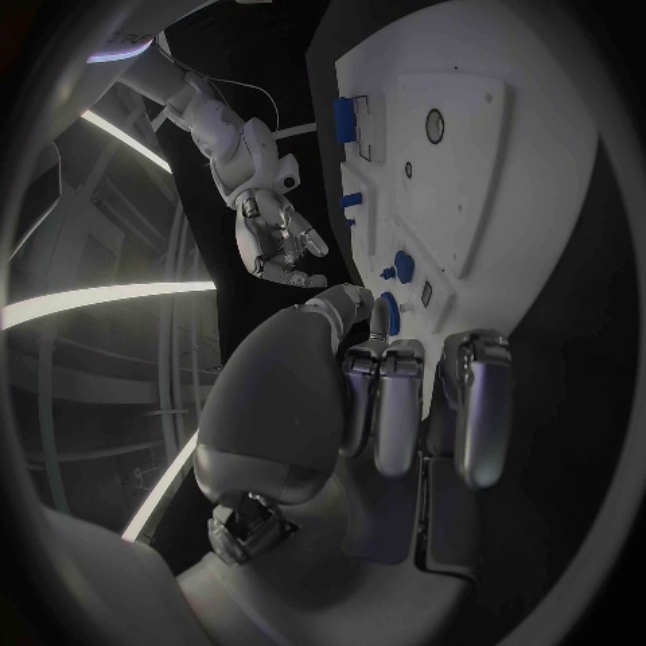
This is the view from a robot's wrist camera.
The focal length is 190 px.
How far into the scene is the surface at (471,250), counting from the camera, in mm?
Its depth is about 100 mm.
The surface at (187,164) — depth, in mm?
Depth: 954 mm.
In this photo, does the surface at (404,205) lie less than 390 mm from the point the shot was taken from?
Yep
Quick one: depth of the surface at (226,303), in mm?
I'd say 1332 mm.
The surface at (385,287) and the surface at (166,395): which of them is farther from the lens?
The surface at (166,395) is the more distant one.
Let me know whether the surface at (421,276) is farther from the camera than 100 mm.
Yep
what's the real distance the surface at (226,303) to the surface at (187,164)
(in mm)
About 961 mm, straight-line.
